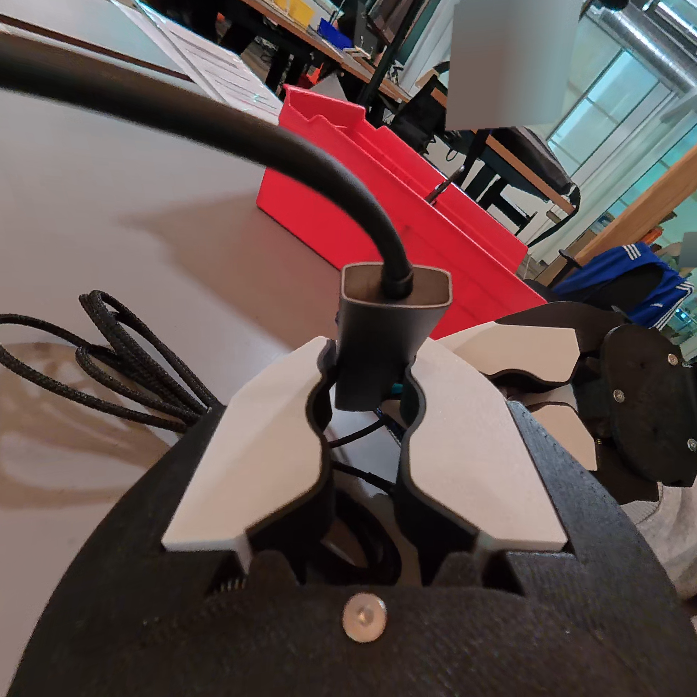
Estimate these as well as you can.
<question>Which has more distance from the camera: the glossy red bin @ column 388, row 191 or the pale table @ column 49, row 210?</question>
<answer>the glossy red bin</answer>
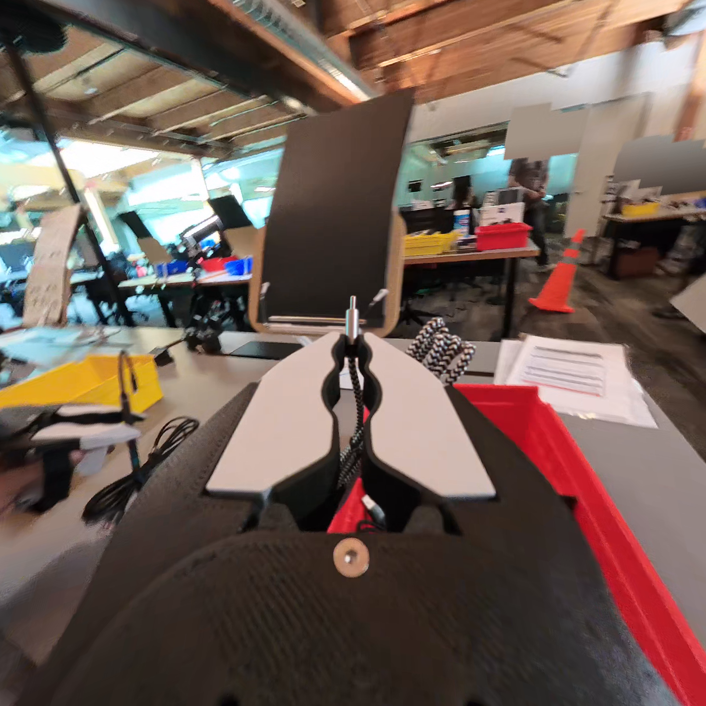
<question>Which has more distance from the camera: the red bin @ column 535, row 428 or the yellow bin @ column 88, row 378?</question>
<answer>the yellow bin</answer>
